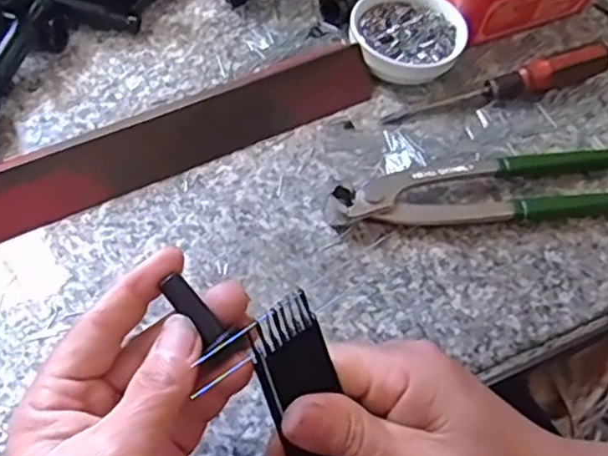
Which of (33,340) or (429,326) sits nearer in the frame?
(33,340)

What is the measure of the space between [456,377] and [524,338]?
11.8 centimetres

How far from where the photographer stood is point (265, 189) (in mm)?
387

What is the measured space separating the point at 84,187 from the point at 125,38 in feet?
0.425

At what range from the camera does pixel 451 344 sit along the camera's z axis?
0.353 m

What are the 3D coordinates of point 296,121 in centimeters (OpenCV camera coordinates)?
(-0.6, -6.7, 41.8)

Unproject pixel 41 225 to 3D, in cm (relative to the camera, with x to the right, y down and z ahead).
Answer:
(-14.4, -0.1, 35.2)

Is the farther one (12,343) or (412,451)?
(12,343)

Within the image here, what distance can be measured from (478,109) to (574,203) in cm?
8.4

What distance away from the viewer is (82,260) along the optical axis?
0.346m

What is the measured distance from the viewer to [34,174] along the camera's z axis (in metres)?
0.347

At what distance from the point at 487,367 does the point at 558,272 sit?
7.4cm

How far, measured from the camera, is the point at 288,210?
0.382 meters

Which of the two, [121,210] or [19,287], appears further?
[121,210]

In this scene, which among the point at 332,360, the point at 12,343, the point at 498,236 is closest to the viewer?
the point at 332,360

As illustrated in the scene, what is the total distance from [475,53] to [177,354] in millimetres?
335

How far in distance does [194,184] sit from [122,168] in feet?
0.139

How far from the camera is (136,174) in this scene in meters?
0.371

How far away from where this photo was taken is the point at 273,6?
18.54 inches

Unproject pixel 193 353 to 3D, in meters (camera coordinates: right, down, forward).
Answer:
(-0.041, 0.046, 0.241)

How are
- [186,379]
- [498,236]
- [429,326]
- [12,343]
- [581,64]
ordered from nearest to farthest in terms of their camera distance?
[186,379] < [12,343] < [429,326] < [498,236] < [581,64]

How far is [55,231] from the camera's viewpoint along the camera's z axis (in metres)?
0.350

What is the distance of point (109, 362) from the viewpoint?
0.242 metres
